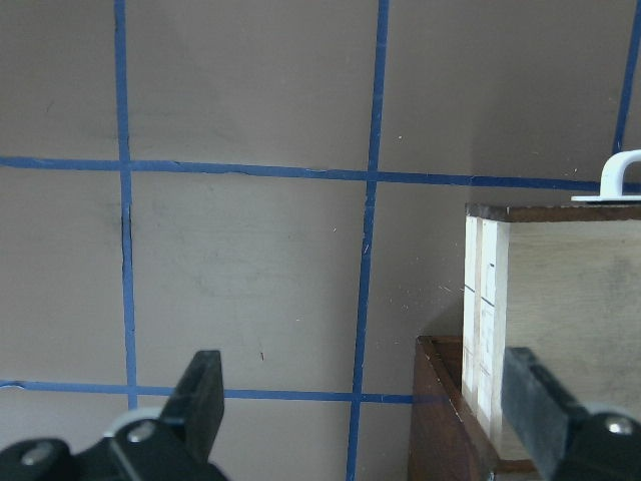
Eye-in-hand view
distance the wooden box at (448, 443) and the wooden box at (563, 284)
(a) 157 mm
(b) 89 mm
(a)

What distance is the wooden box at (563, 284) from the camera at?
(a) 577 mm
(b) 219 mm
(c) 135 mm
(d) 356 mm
(d)

